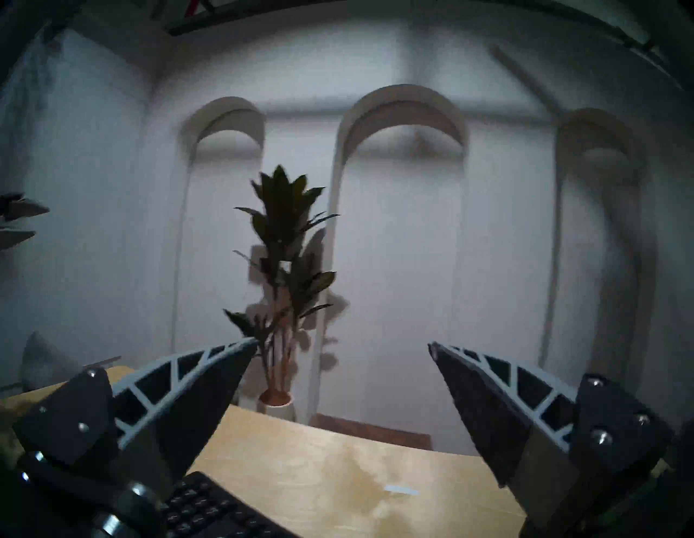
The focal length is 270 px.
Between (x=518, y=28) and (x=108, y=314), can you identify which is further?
(x=108, y=314)

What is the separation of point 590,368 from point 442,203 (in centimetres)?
151.9

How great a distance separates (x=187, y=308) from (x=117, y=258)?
72.8 centimetres

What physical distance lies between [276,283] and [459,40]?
77.40 inches

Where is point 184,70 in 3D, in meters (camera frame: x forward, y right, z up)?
(1.923, -1.361, 1.680)

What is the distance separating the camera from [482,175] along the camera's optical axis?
1459 mm

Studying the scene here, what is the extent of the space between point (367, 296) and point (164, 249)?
63.17 inches

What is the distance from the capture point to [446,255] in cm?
165.5

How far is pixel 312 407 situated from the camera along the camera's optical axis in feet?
5.70

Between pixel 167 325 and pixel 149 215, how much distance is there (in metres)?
0.90

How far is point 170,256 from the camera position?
1993 mm

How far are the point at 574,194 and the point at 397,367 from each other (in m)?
1.65

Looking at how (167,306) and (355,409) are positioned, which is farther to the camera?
(167,306)

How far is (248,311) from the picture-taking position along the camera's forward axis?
173.7 cm

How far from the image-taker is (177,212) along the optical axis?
79.00 inches

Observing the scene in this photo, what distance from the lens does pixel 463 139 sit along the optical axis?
5.197 feet

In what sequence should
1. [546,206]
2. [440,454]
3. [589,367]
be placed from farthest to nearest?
[589,367] > [546,206] > [440,454]

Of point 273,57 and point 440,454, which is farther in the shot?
point 273,57

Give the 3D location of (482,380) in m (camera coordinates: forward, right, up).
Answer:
(0.074, 0.042, -0.034)

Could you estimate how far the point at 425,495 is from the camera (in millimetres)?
305

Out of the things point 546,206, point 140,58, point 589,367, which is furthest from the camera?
point 140,58

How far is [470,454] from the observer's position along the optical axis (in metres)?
1.47

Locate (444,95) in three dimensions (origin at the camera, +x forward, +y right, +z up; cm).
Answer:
(149.3, 62.0, 105.0)
